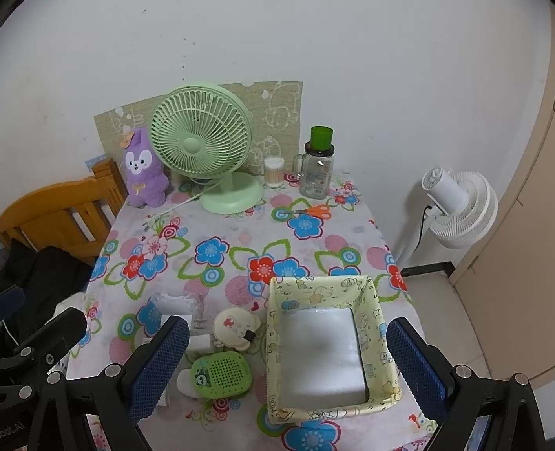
Prompt: Let me know how far beyond pixel (190, 162) pixel (80, 207) sits along the viewing direction.
Response: around 19.8cm

Prompt: Please report the distance between the lens and pixel (234, 113).
Response: around 40.0cm

Prompt: Estimate the distance between the camera and pixel (262, 106).
Response: around 59.3cm

Prompt: Give me the range from the camera to pixel (170, 264).
Response: around 48.5cm

Prompt: How far is pixel (80, 207) away from pixel (376, 264)?
Response: around 95.1cm

Prompt: How far is pixel (376, 264) from me, looking through this camera?
Response: around 47.9cm

Prompt: Please verify whether the lens is less than 90cm from pixel (187, 242). Write 1 for yes and 0 for no.
Response: 1

